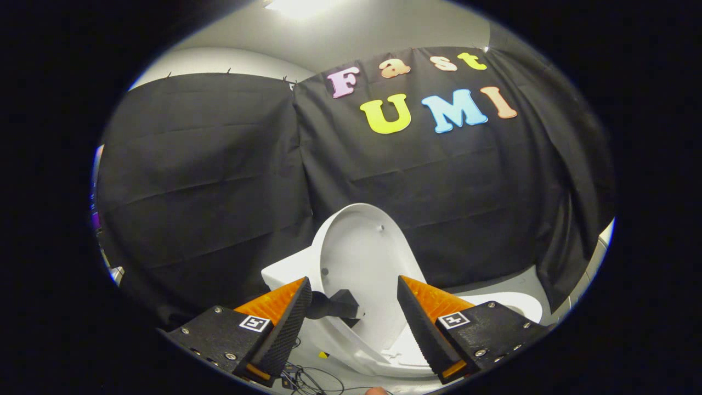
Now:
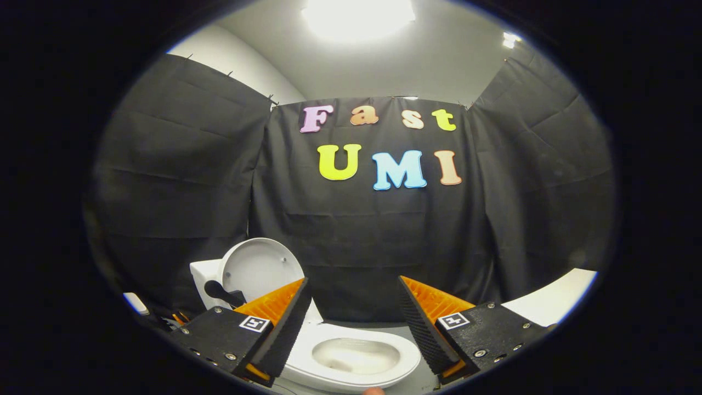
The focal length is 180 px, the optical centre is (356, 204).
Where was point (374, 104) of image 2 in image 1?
[398, 57]
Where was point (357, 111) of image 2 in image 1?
[384, 66]
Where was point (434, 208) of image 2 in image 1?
[502, 143]
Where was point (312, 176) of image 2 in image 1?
[365, 135]
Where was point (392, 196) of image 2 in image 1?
[458, 136]
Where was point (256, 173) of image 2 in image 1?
[303, 149]
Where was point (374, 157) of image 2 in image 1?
[423, 102]
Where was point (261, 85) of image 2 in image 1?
[269, 73]
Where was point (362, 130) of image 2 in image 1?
[398, 80]
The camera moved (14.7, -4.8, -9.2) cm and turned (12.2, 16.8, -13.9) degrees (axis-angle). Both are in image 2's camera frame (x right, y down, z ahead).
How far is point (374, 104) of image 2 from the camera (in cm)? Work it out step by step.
In image 1: (398, 57)
Lens distortion: too large to triangulate
Depth by eye ≈ 145.3 cm
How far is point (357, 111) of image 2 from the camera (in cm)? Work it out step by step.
In image 1: (384, 66)
Lens distortion: too large to triangulate
Depth by eye ≈ 143.5 cm
